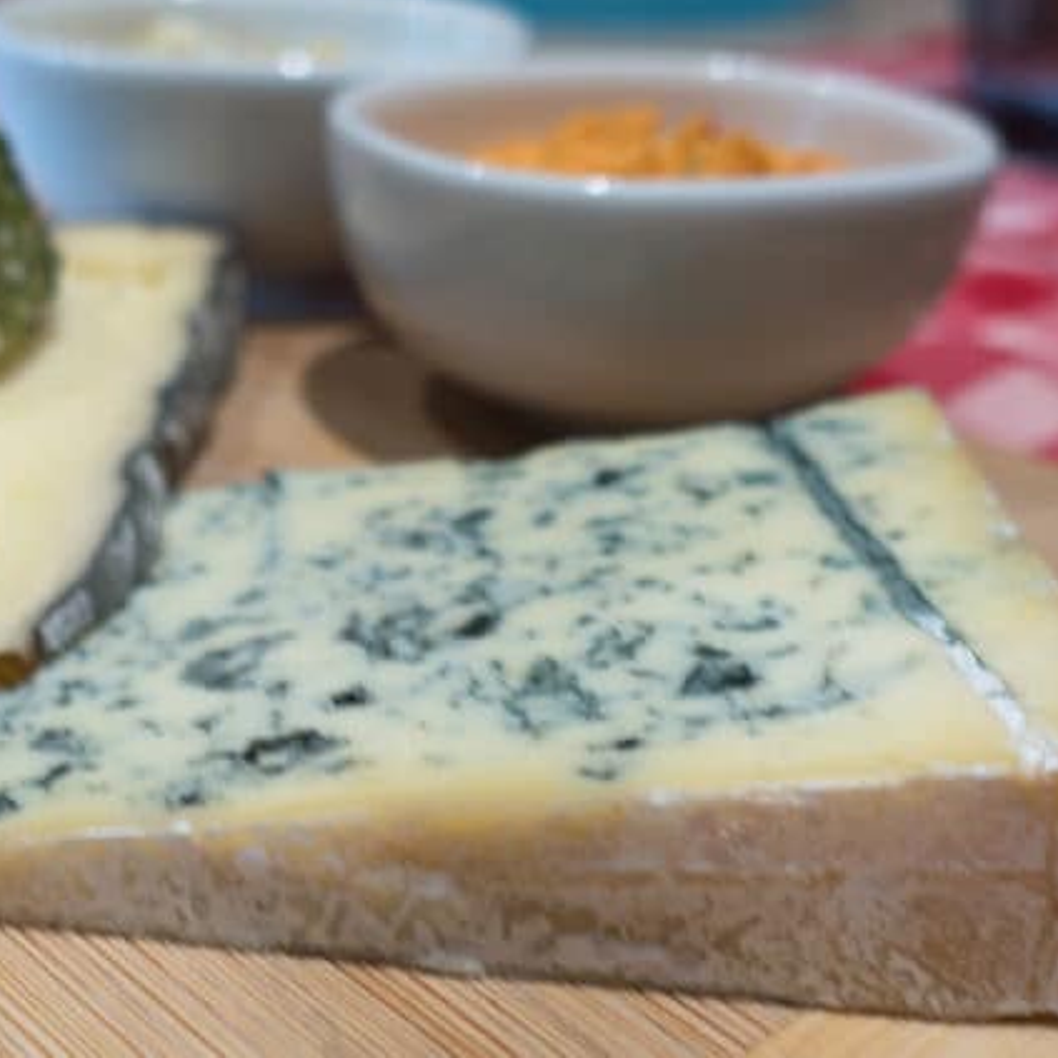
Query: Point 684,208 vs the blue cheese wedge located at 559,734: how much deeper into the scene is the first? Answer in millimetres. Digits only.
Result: 56
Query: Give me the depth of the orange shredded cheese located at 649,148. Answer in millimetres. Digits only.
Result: 307
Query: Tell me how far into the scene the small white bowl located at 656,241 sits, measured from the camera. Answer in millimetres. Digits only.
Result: 290
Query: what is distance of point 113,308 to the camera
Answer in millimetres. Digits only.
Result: 321
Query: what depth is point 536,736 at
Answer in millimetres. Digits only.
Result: 232
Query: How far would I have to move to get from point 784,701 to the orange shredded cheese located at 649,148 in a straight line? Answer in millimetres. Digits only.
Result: 95
